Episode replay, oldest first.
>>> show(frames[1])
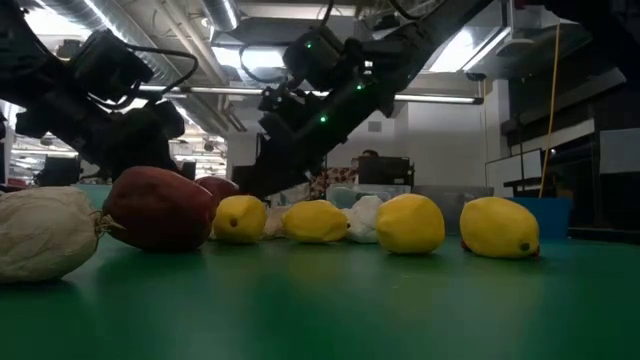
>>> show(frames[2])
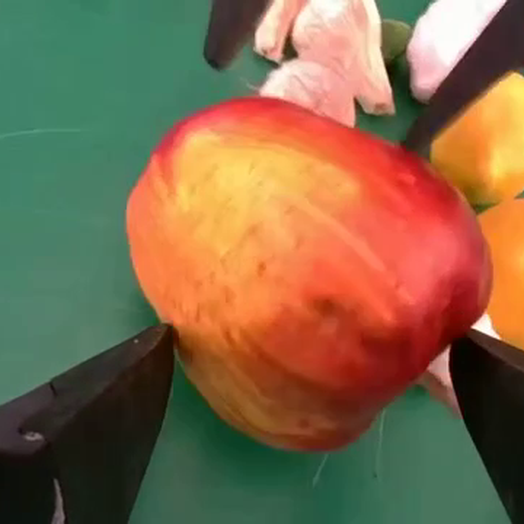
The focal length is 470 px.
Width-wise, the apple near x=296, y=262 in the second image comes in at 3 inches.
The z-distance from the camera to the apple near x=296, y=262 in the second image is 3 inches.
